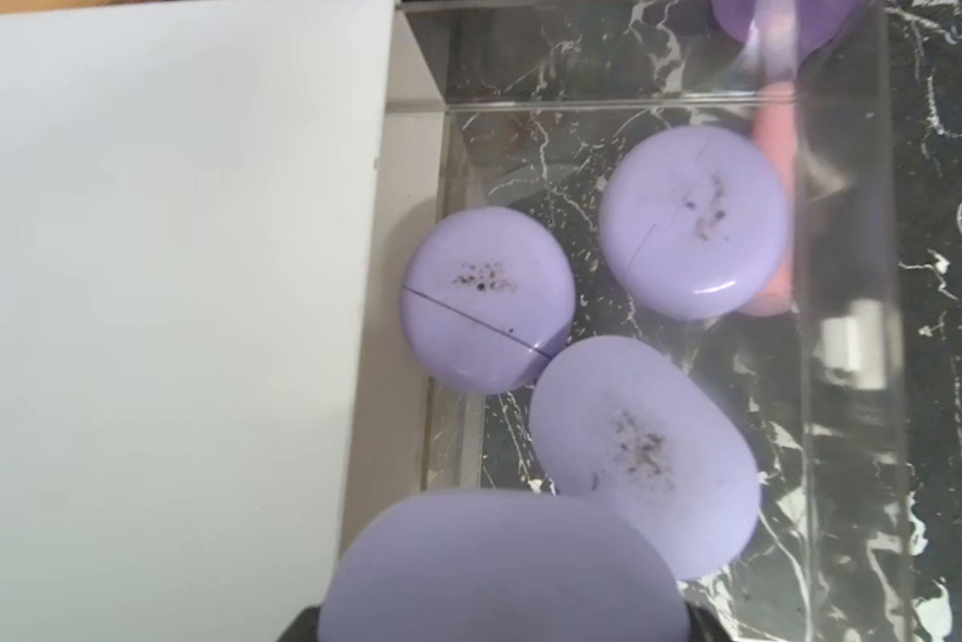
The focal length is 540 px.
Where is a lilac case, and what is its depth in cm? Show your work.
Position in the image: (693, 205)
Edges: (657, 134), (730, 311)
Apparent size = √((730 − 657)² + (311 − 134)²) = 191 px
Physical size ≈ 4.5 cm
Depth = focal length × physical size ÷ apparent size = 540 × 4.5 ÷ 191 = 12.7 cm
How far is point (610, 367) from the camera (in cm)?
13.2
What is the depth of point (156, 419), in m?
0.13
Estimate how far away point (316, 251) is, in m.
0.13
